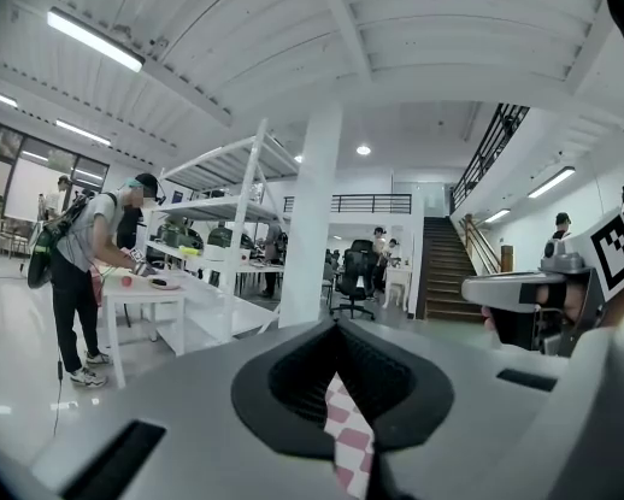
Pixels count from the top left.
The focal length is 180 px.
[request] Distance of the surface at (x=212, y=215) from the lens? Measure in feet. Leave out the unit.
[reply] 5.5
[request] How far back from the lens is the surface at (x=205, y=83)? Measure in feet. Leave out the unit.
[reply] 4.9
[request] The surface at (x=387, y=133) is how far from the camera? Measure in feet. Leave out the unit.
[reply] 14.9
